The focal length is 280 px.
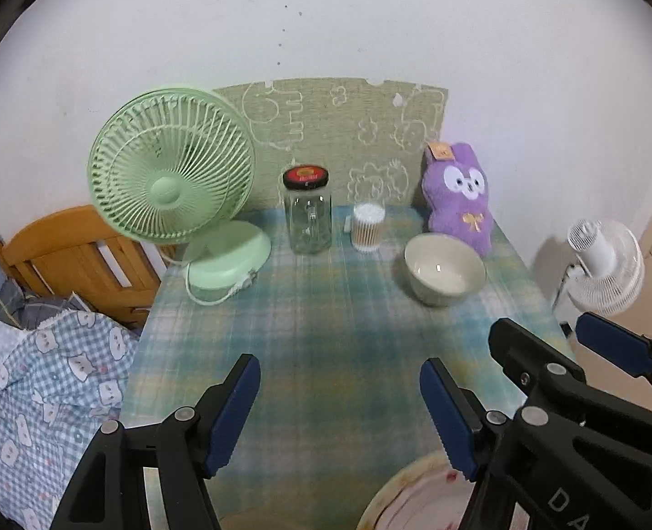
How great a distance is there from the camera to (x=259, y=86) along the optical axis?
40.0cm

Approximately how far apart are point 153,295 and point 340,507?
2.375 feet

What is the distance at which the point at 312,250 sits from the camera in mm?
481

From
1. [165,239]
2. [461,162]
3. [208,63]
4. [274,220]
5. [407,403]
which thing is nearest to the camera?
[407,403]

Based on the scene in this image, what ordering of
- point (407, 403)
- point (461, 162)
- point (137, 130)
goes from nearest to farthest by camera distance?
point (137, 130), point (407, 403), point (461, 162)

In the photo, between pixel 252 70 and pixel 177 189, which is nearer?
pixel 177 189

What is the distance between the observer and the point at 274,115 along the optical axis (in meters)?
0.442

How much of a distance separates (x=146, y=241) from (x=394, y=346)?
1.187ft

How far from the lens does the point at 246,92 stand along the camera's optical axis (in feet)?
1.330

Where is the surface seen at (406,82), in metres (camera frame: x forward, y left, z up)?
(0.401, -0.135, 0.325)

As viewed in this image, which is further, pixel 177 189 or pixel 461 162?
pixel 461 162

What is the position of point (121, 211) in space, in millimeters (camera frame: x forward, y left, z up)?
(269, 248, 70)

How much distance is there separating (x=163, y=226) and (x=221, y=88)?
276 millimetres

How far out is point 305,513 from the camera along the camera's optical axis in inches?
8.01

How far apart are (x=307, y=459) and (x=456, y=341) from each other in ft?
0.826

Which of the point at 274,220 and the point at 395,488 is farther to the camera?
the point at 274,220

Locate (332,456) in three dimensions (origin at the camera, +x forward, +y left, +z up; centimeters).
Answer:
(25.2, -0.5, -20.7)

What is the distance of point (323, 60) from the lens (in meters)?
0.375

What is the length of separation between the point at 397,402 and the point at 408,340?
0.091 metres

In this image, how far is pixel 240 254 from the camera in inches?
18.22

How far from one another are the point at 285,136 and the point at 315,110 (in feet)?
0.237

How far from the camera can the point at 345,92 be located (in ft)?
1.368

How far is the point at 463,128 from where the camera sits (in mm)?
456
